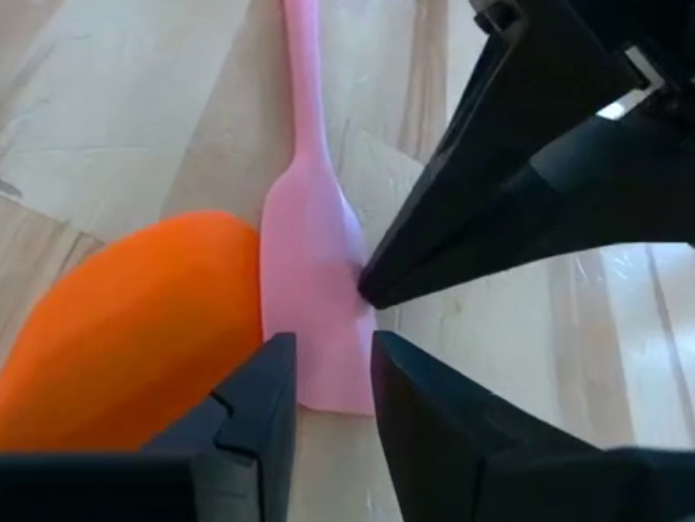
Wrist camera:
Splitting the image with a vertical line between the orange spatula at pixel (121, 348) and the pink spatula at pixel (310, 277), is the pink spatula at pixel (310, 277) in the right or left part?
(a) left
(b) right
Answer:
b
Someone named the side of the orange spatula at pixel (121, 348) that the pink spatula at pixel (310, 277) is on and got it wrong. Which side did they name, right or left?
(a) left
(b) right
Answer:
a
